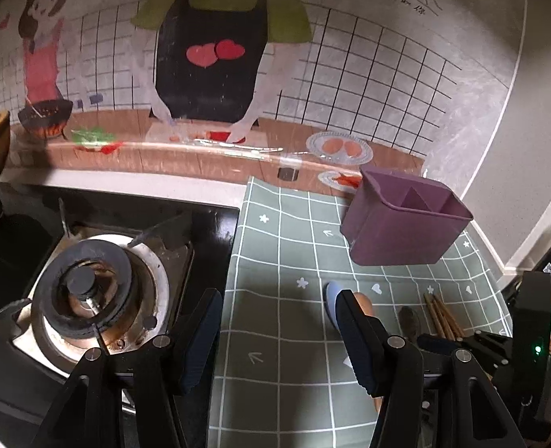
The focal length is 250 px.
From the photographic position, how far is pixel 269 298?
0.837 ft

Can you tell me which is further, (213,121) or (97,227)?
(213,121)

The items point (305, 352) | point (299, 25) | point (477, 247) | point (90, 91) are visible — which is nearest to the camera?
point (305, 352)

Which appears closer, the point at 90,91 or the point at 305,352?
the point at 305,352

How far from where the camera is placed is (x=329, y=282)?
28.7cm

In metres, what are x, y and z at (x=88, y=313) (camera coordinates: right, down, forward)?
(-0.176, 0.083, 0.170)

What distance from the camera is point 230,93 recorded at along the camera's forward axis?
1.073ft

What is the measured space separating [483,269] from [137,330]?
1.746 feet

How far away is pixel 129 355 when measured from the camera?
67 mm

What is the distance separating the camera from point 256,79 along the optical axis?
0.313m

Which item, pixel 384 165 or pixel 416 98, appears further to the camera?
pixel 384 165

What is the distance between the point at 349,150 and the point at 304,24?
21.8 cm

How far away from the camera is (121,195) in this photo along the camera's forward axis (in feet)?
1.106

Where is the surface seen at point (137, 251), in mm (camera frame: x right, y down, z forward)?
(-165, 31, 257)

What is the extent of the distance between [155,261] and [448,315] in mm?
390

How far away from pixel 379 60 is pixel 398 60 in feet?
0.107

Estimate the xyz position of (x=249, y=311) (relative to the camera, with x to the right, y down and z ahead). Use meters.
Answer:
(-0.026, 0.088, 0.235)

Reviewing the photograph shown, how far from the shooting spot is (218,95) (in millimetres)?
328

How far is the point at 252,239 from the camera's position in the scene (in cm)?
31.0

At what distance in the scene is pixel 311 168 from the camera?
39.7cm

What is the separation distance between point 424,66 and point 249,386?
0.481m

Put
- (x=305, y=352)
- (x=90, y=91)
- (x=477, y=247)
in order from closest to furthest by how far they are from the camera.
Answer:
(x=305, y=352) → (x=90, y=91) → (x=477, y=247)

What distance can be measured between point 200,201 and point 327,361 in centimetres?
28.2
